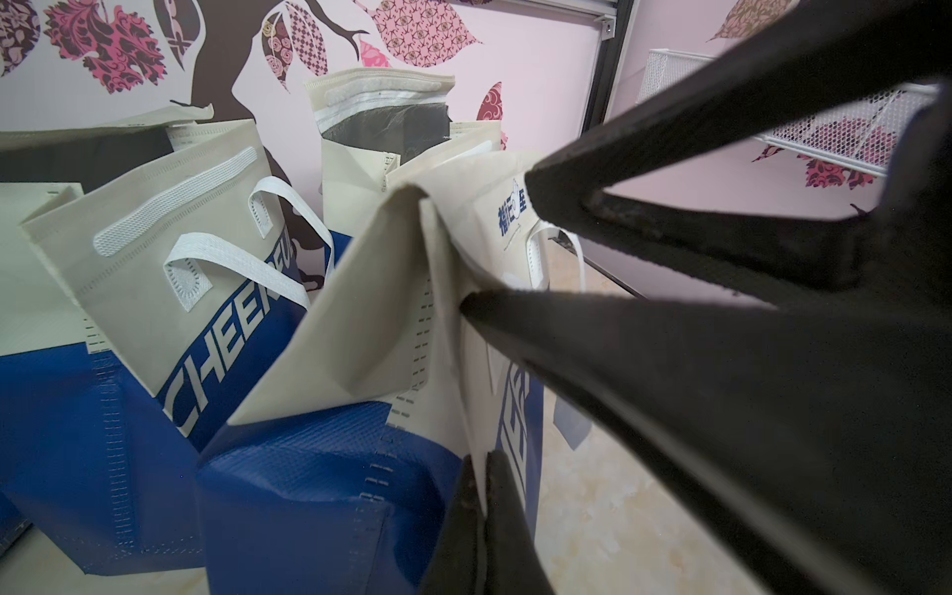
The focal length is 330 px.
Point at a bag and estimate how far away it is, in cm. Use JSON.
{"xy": [144, 246], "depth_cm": 16.2}
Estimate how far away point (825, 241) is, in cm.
7.1
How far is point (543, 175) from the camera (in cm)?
8.5
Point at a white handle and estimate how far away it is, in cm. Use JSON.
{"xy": [196, 246], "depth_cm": 18.2}
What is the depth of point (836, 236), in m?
0.070
